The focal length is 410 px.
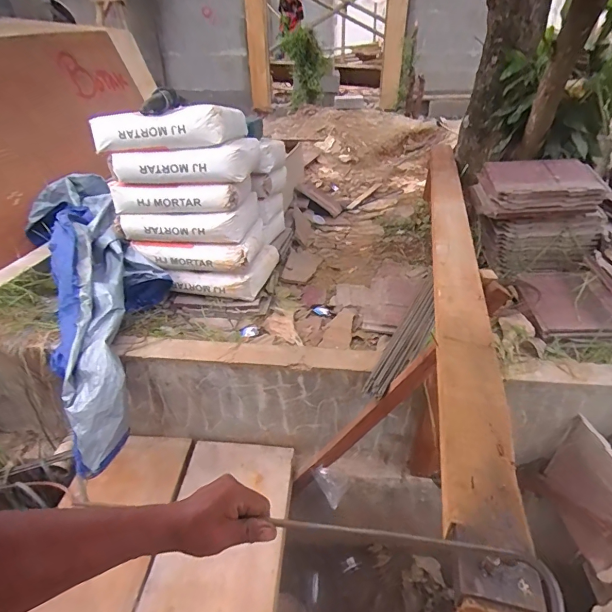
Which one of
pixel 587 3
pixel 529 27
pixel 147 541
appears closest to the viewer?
pixel 147 541

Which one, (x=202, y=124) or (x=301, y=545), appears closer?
(x=202, y=124)

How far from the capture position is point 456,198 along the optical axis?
1.58m

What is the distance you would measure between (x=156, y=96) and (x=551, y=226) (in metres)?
1.62

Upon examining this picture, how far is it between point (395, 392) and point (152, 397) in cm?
93.5

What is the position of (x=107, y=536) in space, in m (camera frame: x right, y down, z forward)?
(-0.199, 0.231, 0.409)

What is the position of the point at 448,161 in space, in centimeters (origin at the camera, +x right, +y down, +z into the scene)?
(66.9, -67.9, 191.4)

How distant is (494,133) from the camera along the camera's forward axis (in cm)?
181.7

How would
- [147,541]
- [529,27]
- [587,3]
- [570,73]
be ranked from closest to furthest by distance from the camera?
1. [147,541]
2. [587,3]
3. [570,73]
4. [529,27]

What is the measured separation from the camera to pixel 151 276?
1.69m

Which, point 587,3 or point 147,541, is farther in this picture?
point 587,3

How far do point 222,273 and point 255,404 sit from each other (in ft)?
1.81

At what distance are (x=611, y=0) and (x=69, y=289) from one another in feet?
6.58

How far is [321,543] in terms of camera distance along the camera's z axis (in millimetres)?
1848

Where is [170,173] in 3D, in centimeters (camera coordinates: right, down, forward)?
(-49.8, -48.7, 150.2)

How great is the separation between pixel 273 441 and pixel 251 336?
453mm

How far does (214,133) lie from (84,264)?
2.204 ft

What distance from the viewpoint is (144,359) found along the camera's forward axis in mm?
1478

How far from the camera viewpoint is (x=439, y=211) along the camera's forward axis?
1.51 meters

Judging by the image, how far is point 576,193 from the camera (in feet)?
4.96

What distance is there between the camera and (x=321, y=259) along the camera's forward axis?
213.7cm

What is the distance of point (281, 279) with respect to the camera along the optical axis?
1.95m

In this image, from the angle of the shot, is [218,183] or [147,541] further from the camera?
[218,183]
